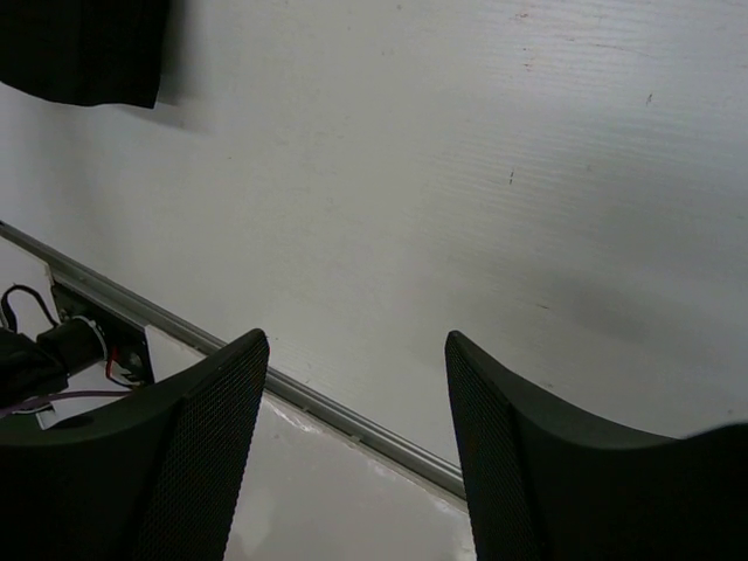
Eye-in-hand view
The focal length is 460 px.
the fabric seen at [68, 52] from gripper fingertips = 12 in.
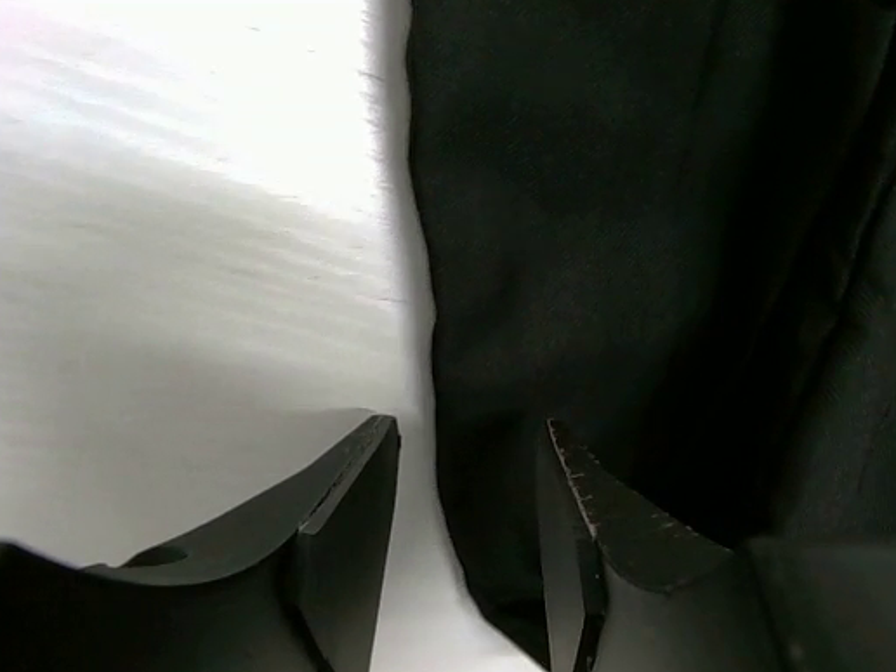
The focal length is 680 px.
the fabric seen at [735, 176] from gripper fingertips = 4 in.
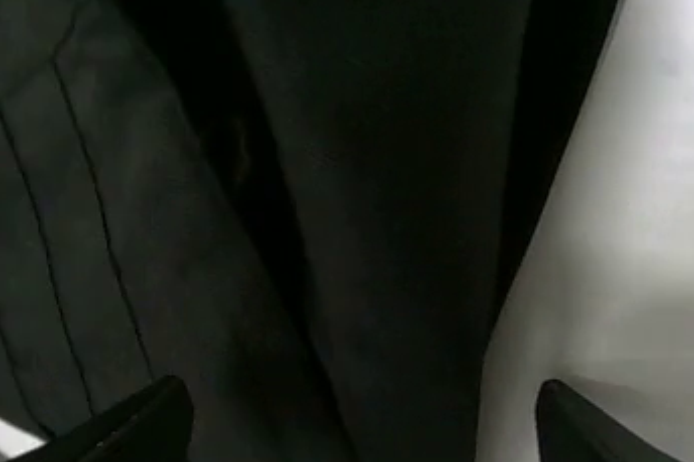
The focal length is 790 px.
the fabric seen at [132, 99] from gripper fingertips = 3 in.
